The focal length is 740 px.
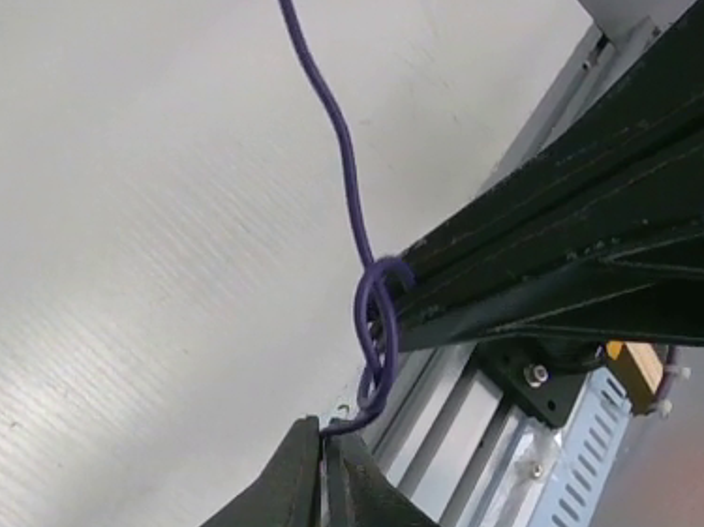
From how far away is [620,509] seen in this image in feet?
1.421

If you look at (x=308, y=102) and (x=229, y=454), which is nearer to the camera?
(x=229, y=454)

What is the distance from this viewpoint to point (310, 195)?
393 millimetres

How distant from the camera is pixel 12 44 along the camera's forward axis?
0.333 meters

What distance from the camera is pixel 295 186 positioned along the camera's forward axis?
38.9cm

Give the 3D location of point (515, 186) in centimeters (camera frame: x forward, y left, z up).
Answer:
(12.0, -2.6, 1.2)

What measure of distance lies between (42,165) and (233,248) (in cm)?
9.2

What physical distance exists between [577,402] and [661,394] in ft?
0.271

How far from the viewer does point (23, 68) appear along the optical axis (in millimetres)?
332

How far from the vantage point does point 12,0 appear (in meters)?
0.341

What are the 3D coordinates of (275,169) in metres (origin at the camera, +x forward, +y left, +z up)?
(0.387, 0.040, 0.047)

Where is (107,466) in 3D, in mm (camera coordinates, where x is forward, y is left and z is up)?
(285, 98, -81)

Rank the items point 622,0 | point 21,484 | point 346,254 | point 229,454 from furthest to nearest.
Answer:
point 622,0 > point 346,254 > point 229,454 > point 21,484

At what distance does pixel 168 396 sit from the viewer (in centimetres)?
31.0

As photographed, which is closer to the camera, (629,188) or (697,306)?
(629,188)

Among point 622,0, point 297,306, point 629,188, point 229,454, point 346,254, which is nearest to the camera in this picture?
point 629,188

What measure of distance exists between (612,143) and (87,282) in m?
0.249

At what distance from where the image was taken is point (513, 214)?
11.9 centimetres

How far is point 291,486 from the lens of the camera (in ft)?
0.329

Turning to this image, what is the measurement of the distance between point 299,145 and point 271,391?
13.7 cm

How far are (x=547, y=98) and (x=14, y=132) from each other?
0.369 m

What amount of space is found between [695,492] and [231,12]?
41.4cm

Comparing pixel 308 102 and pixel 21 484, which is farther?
pixel 308 102
